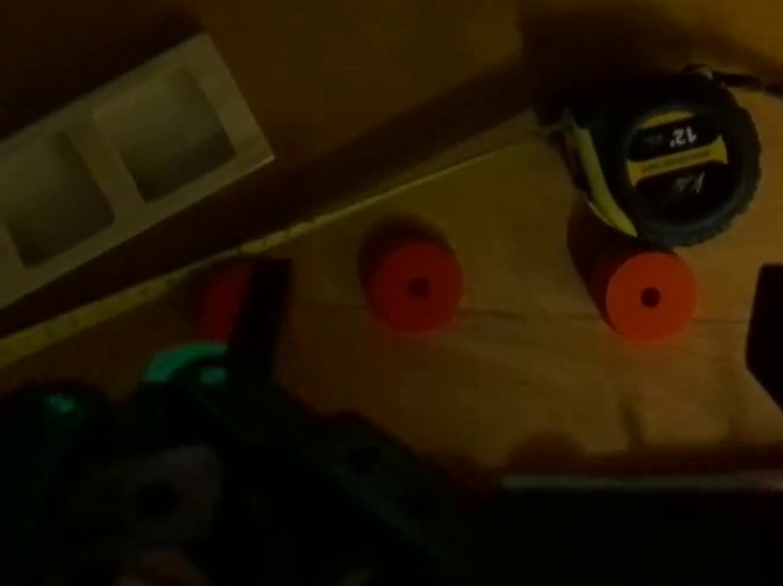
Q1. In this image, is the tape measure near (660, 142) narrower than 0.028 meters? Answer yes or no.
A1. No.

Q2. How far does the camera sit from the tape measure near (660, 142)?
A2. Looks like 0.307 meters.

